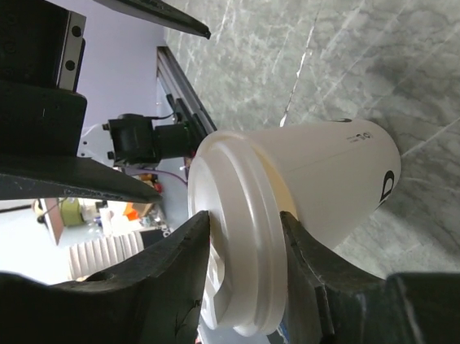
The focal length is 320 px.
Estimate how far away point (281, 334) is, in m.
0.389
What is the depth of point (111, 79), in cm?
75.8
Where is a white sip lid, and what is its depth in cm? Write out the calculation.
Pixel: (229, 184)
Endpoints: (225, 133), (250, 334)
Span in the image = sqrt((250 - 225)**2 + (334 - 133)**2) = 203 px
Real span ~ 8.7 cm
Distance = focal length * real span / span in the image = 320 * 8.7 / 203 = 13.7 cm
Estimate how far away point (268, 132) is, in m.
0.157
